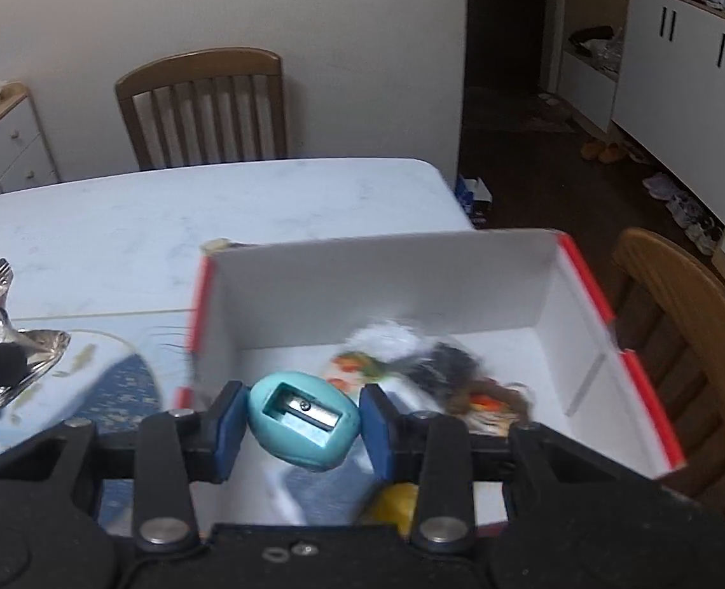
From the camera's viewpoint, is the open cardboard box at column 379, row 287 closer in than the teal pencil sharpener at column 304, row 418?
Answer:
nope
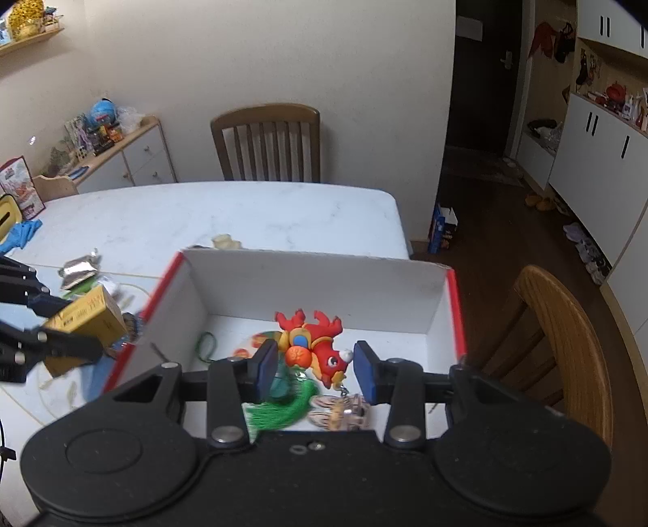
From the camera's viewpoint, is the green tassel charm at column 284, row 409 closer in than the red box at column 457, row 307?
Answer:
nope
